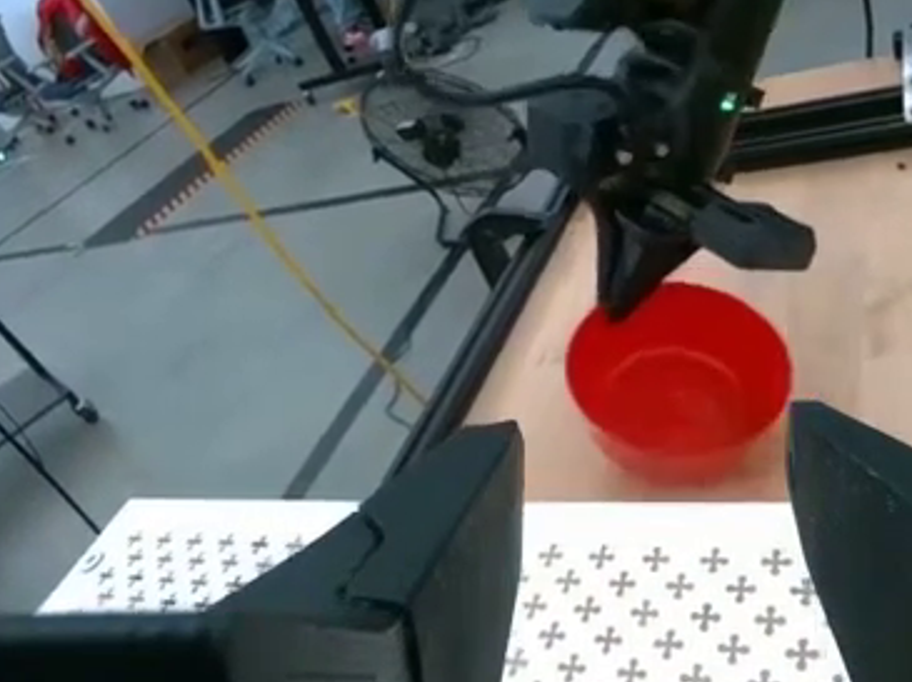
In a per-half count of items, which half's total, right or left, does the white perforated board at [673, 635] not add to? Return JSON.
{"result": "left"}
Suppose a toy car drives from the white perforated board at [673, 635] straight to the photo's right side. Does it have to cross the middle of the photo? Return JSON.
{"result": "no"}
